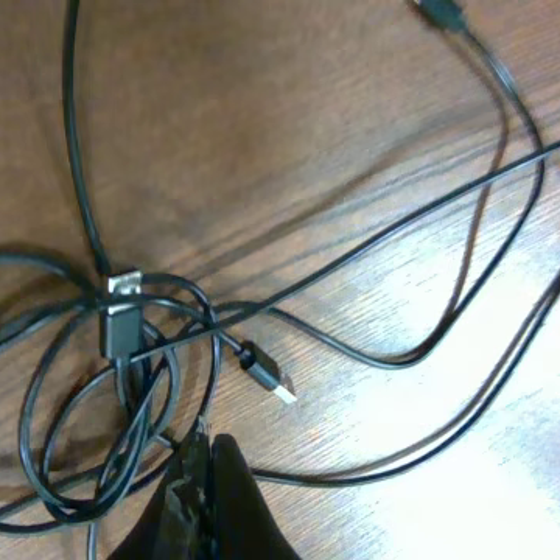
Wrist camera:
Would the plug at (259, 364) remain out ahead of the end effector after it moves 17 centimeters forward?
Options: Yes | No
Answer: No
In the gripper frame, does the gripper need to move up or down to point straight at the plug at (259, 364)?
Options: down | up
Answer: down
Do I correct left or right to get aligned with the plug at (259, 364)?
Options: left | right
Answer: right
